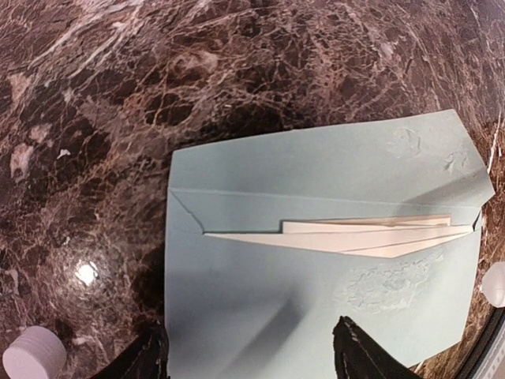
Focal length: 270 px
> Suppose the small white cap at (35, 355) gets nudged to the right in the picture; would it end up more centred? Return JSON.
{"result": "yes"}
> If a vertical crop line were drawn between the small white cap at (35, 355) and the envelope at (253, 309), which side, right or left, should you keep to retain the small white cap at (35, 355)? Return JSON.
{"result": "left"}
